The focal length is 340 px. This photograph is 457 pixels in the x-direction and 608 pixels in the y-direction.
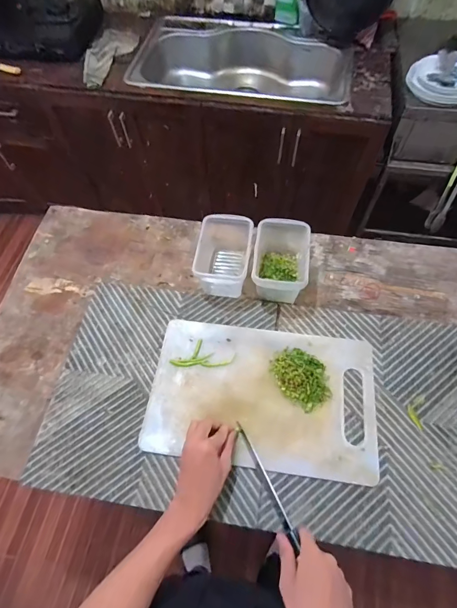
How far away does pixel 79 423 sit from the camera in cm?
61.0

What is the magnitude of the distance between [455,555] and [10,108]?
2.079 m

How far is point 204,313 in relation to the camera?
0.706 metres

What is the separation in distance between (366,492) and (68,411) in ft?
1.727

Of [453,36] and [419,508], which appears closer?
[419,508]

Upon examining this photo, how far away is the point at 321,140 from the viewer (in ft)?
4.078

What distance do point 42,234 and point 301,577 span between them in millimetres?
846

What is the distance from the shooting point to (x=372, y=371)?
625mm

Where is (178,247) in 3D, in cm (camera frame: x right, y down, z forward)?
(-11.6, -13.2, 80.0)

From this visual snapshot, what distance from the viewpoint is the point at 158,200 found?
5.477 feet

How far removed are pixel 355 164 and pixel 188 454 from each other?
1.221m

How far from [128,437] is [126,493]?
8.6cm

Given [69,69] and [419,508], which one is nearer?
[419,508]

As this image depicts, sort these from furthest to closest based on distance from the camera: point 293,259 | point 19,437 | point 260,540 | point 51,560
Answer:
point 51,560
point 293,259
point 19,437
point 260,540

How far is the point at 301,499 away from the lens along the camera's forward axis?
543mm

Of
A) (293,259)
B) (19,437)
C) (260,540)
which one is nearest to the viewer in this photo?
(260,540)

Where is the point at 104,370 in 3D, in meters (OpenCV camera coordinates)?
(-0.238, 0.127, 0.653)

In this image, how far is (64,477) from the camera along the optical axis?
1.867ft

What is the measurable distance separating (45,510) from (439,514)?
4.660 feet

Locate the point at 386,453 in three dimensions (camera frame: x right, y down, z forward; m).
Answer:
(0.262, 0.248, 0.565)

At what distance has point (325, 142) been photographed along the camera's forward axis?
124.5 centimetres

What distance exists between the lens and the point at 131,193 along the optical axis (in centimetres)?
164.9
